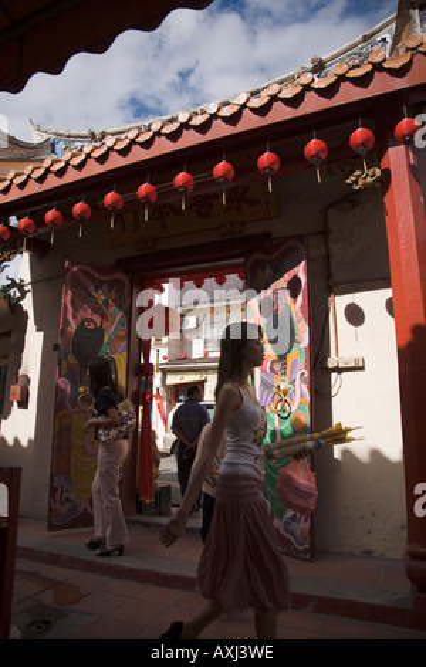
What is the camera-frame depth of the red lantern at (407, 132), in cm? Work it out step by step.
Edges: (406, 117), (406, 145)
Real span parallel to the image plane ≈ 21.2 cm
Span in pixels = 145 − 117 = 28 px
Focal length ≈ 420 px
Distance from the camera = focal length × real span / span in pixels = 420 × 21.2 / 28 = 318.0 cm
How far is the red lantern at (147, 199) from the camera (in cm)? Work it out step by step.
Edges: (138, 187), (148, 220)
Real span parallel to the image plane ≈ 33.9 cm
Span in pixels = √((148 − 138)² + (220 − 187)²) = 34 px
Distance from the camera = focal length × real span / span in pixels = 420 × 33.9 / 34 = 418.8 cm
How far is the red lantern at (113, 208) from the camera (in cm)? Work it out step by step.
Edges: (104, 195), (113, 228)
Real span parallel to the image plane ≈ 34.4 cm
Span in pixels = √((113 − 104)² + (228 − 195)²) = 34 px
Distance from the camera = focal length × real span / span in pixels = 420 × 34.4 / 34 = 424.9 cm
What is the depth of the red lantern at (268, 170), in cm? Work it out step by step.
Edges: (279, 158), (268, 191)
Real span parallel to the image plane ≈ 31.3 cm
Span in pixels = √((279 − 268)² + (191 − 158)²) = 35 px
Distance from the camera = focal length × real span / span in pixels = 420 × 31.3 / 35 = 375.6 cm
